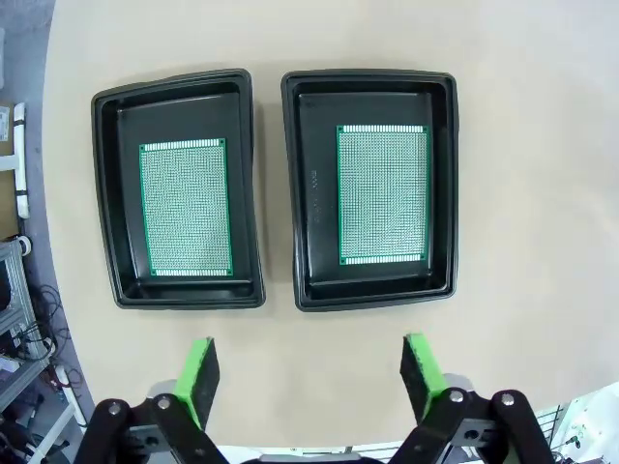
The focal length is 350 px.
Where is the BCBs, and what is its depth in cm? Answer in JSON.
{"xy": [381, 194], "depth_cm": 29.4}
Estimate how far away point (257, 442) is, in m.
0.363
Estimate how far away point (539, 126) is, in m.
0.280
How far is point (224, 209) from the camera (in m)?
0.291
